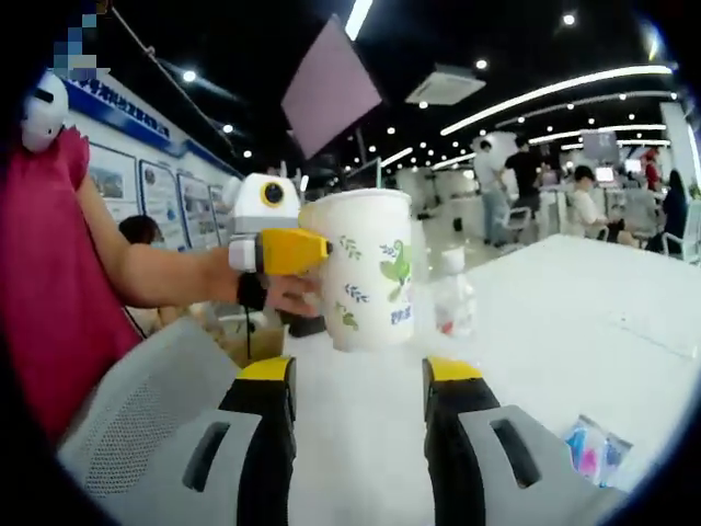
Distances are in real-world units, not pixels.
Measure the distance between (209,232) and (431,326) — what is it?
322.1cm

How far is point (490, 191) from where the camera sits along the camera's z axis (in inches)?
107.38

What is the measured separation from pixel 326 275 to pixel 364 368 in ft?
0.979

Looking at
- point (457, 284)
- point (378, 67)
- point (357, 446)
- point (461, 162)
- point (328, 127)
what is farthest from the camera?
point (461, 162)

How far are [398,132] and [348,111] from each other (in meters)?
4.936

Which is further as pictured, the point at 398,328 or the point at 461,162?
the point at 461,162

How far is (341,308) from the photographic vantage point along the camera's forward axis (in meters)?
0.116

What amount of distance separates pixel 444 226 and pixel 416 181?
1168 millimetres

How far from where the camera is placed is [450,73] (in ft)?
6.804

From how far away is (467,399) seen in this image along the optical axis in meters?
0.064

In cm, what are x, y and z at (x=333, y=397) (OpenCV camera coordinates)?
(-3.2, 20.7, 30.2)

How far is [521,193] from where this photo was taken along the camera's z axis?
7.692ft

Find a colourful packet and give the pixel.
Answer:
(595, 449)

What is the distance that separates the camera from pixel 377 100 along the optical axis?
489mm

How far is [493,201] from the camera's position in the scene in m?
2.722

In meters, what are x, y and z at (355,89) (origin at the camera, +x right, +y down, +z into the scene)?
(0.000, -0.465, 0.519)

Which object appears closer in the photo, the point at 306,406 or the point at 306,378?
the point at 306,406

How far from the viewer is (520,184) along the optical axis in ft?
7.654

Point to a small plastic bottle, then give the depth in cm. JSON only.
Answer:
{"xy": [452, 294], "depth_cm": 28.5}
